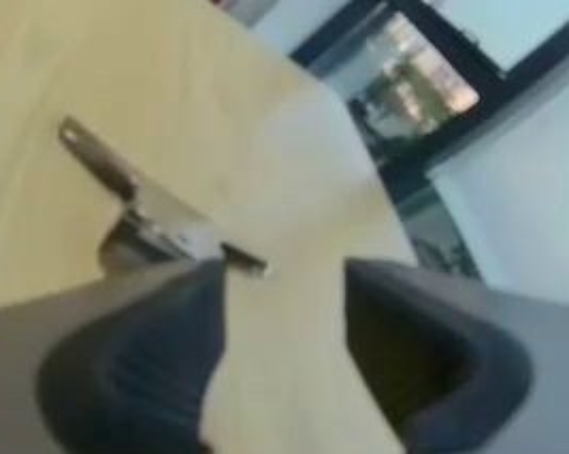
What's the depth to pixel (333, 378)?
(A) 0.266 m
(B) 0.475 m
A
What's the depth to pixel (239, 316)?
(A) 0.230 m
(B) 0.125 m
A
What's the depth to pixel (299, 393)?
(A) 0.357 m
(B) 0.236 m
B
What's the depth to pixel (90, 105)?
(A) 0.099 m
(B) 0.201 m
B
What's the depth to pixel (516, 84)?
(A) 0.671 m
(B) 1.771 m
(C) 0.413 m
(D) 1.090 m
A
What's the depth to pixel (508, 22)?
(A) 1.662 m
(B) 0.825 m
B
